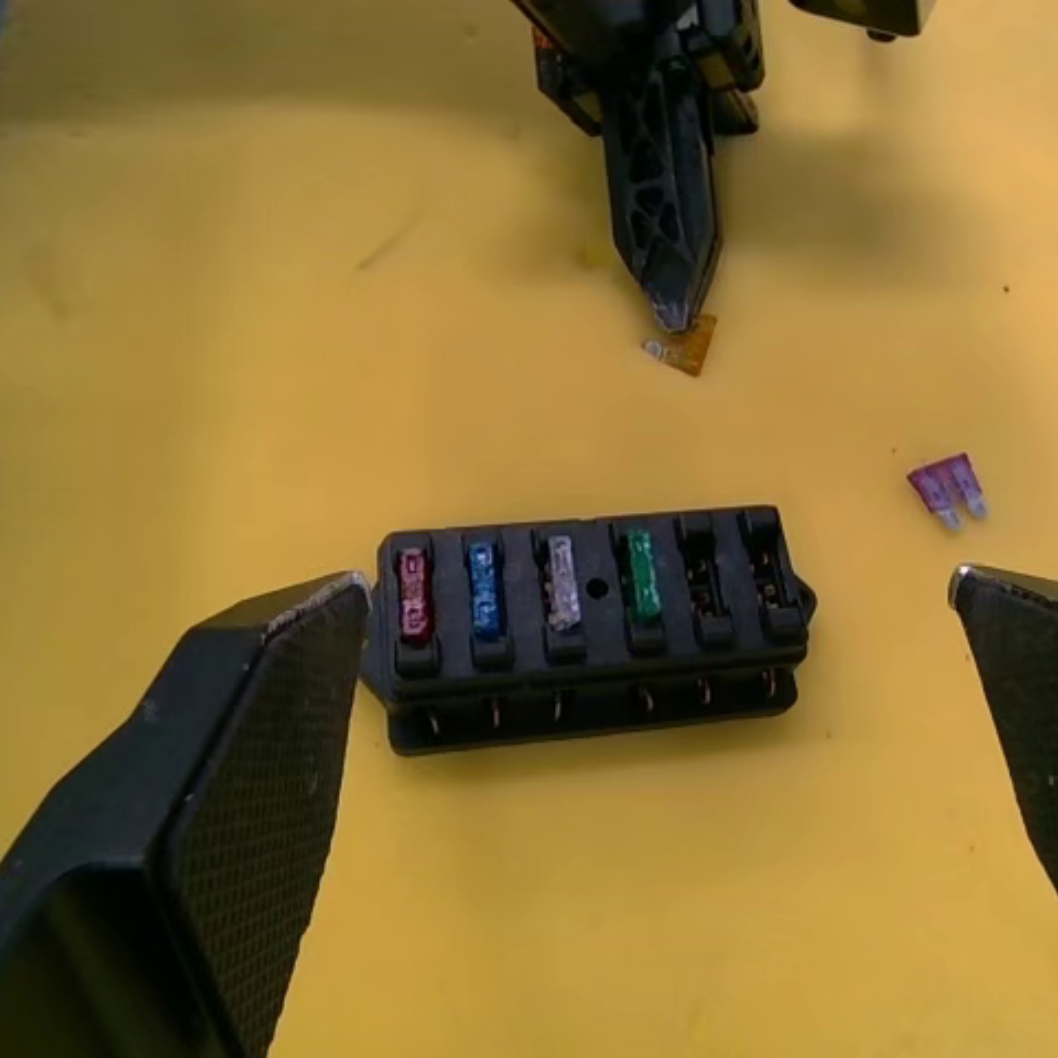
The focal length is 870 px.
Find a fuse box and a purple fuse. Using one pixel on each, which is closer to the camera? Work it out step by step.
Fuse box: pixel (587, 624), depth ≈ 18.0 cm
Purple fuse: pixel (951, 488), depth ≈ 23.5 cm
Comparison: 18.0 < 23.5
Closer: fuse box
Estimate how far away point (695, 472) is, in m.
0.230
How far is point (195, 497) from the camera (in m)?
0.210
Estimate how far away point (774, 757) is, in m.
0.199
